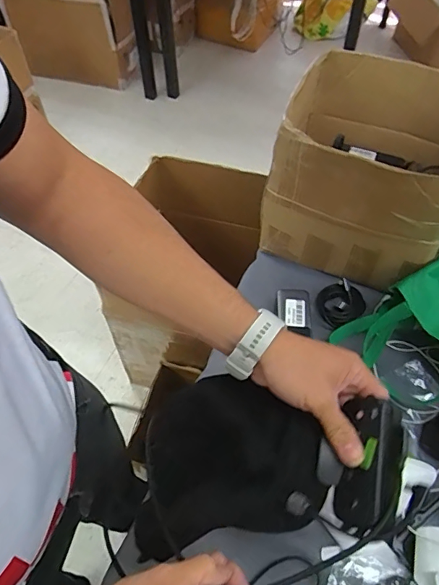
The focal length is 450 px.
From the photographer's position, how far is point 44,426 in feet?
1.172

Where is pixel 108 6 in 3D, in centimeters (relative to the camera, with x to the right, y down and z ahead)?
(-49.6, -132.7, 217.4)

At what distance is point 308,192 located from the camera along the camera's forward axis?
26.46 inches

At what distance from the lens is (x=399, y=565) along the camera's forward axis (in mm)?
518

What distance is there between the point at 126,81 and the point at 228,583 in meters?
2.463

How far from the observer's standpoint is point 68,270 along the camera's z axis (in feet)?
5.678

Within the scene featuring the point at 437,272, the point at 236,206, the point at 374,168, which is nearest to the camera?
the point at 374,168

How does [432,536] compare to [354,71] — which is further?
[354,71]

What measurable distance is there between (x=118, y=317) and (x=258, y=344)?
0.814 m

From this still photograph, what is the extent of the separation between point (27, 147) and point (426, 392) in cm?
61.9

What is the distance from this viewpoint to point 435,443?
60.1cm

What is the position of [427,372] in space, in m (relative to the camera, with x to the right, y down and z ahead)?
(0.332, 0.126, 0.679)

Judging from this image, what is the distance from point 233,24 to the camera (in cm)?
223.0

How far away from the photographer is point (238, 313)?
39.8 centimetres

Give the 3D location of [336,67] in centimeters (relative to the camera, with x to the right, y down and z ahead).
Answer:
(21.0, -39.2, 77.5)

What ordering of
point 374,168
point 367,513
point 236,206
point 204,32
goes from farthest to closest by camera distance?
point 204,32 > point 236,206 > point 374,168 > point 367,513

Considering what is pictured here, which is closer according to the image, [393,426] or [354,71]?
[393,426]

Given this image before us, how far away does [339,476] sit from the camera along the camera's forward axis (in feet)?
1.224

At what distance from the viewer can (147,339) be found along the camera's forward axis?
119.5 centimetres

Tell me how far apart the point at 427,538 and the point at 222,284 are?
39.7 centimetres

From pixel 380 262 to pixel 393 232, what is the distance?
0.072 metres

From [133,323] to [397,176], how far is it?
0.761m

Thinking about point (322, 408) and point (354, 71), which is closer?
point (322, 408)
